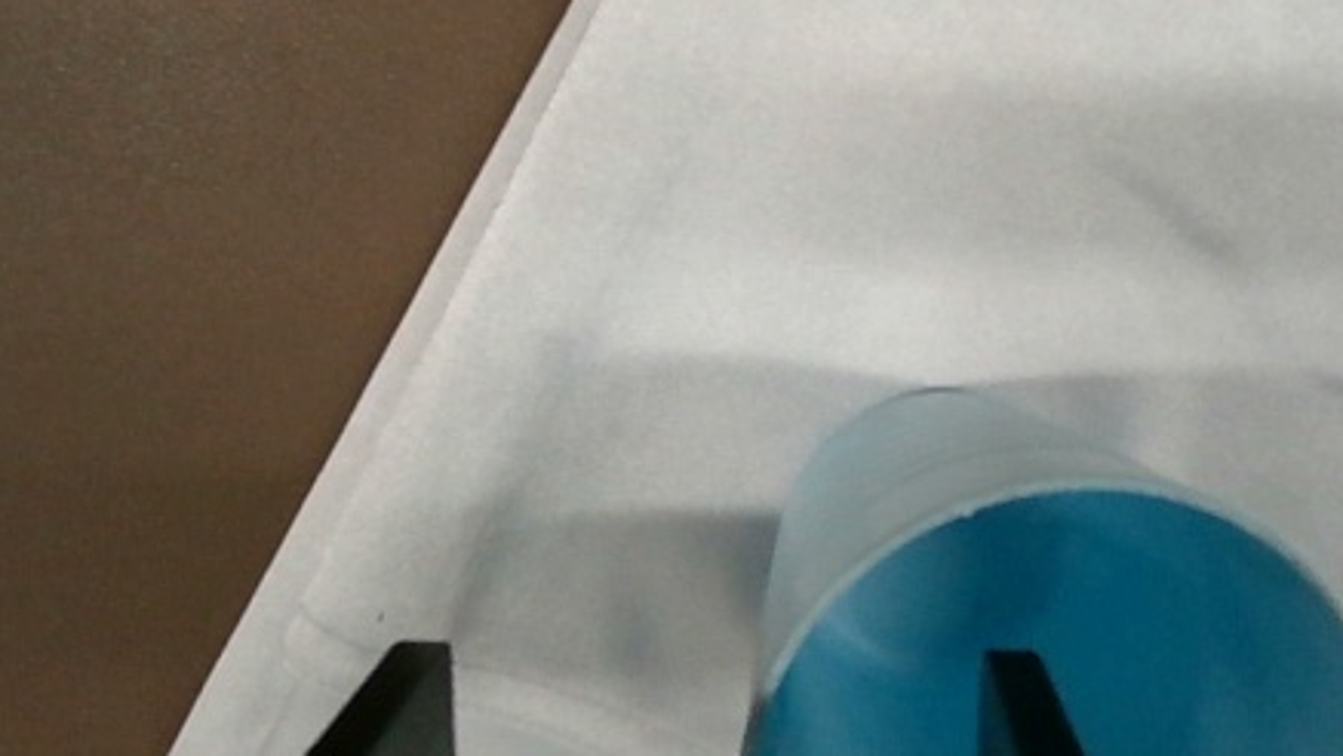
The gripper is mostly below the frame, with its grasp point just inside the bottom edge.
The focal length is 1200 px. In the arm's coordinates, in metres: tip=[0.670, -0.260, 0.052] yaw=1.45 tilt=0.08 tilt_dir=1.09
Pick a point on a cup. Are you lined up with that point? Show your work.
Cup: at (1147, 714)
Spot straight below the gripper: (715, 727)
Gap right in the picture ~ 0.064 m
Gap up in the picture ~ -0.006 m
Picture right, in the arm's axes = (cos(yaw), sin(yaw)) = (cos(1.45), sin(1.45)) = (0.121, 0.993)
Picture up, in the arm's axes = (-sin(yaw), cos(yaw)) = (-0.993, 0.121)
Move = gap right * picture right + gap up * picture up = 0.064 * (0.121, 0.993) + (-0.006) * (-0.993, 0.121) = (0.014, 0.063) m
New position = tip + move = (0.670, -0.260) + (0.014, 0.063) = (0.684, -0.197) m
Length of the move = sqrt(0.014**2 + 0.063**2) = 0.065 m
Lined up (within 0.02 m)? 0.065 >= 0.02, so no
